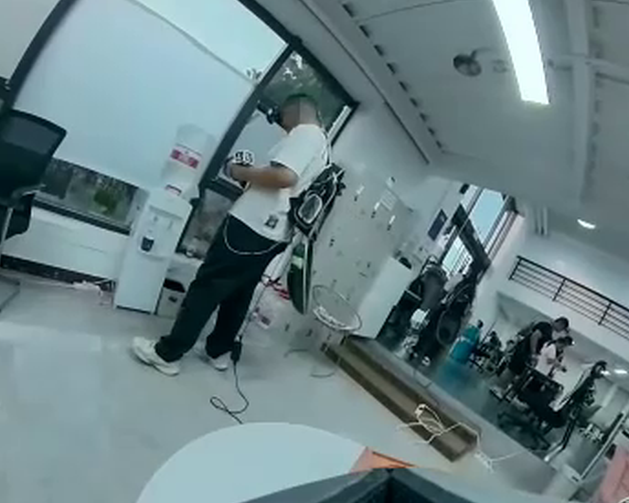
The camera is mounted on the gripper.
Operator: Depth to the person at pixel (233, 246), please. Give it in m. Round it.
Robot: 1.5 meters
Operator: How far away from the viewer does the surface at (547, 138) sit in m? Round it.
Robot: 2.0 meters
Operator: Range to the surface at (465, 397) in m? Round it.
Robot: 2.7 meters
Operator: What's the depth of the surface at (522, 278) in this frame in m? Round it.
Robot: 5.5 meters
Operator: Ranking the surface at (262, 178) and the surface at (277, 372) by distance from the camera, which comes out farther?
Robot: The surface at (277, 372)
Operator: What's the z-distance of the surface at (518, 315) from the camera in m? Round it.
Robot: 5.2 meters
